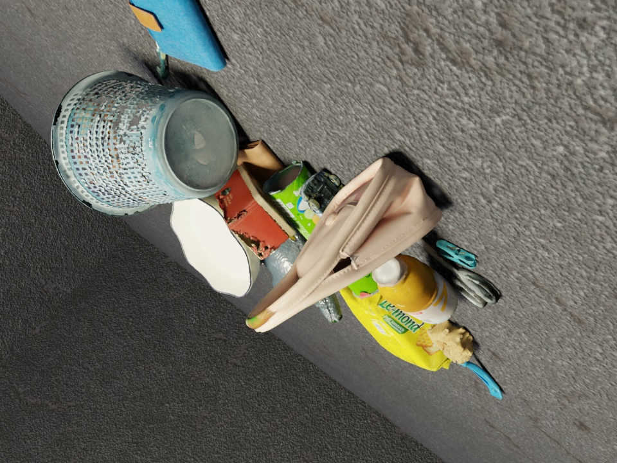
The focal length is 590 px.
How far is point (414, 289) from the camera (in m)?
0.729
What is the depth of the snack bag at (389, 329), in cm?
105.9
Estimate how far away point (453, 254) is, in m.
0.718
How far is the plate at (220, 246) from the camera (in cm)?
103.0
